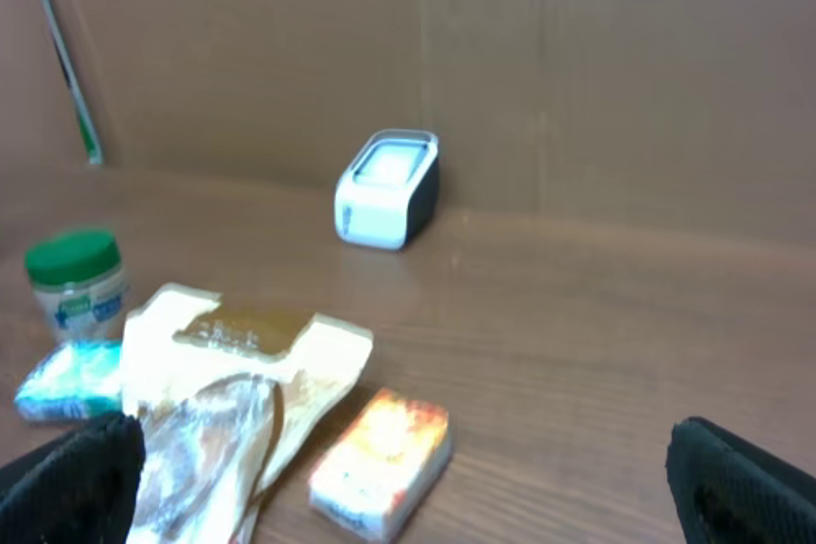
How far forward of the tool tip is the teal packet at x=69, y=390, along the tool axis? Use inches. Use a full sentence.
Moving straight along its axis, the tool tip reaches the level of the teal packet at x=69, y=390 after 8.2 inches.
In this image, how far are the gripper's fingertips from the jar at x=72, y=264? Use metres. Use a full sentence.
The jar at x=72, y=264 lies roughly 0.404 metres from the fingertips.
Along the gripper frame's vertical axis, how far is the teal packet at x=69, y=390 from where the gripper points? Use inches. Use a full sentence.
The gripper's vertical error to the teal packet at x=69, y=390, expressed in its own frame, is 6.5 inches down.
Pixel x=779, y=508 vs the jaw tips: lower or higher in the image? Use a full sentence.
Pixel x=779, y=508 is lower in the image.
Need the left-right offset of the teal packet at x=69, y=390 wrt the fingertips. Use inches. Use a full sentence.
The side offset from the fingertips to the teal packet at x=69, y=390 works out to 9.3 inches left.
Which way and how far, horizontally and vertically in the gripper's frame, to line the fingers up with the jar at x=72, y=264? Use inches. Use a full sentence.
The alignment correction needed for the jar at x=72, y=264 in the tool frame is 10.4 inches left and 4.3 inches down.
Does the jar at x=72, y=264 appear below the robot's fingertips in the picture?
No.
